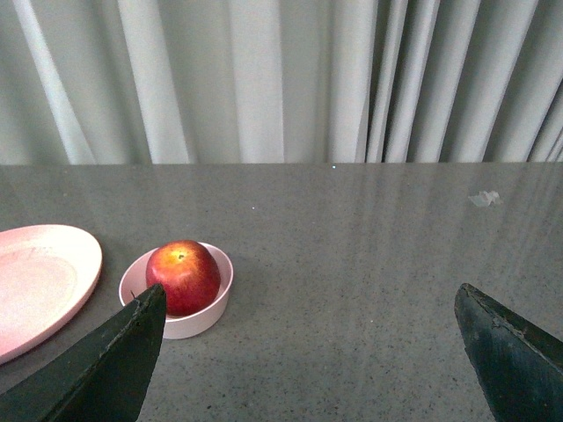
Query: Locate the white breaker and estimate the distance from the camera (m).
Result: white breaker not visible
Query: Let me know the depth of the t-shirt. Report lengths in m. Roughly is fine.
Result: can't see any t-shirt
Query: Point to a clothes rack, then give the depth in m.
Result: clothes rack not visible
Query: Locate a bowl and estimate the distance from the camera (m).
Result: <204, 317>, 0.36 m
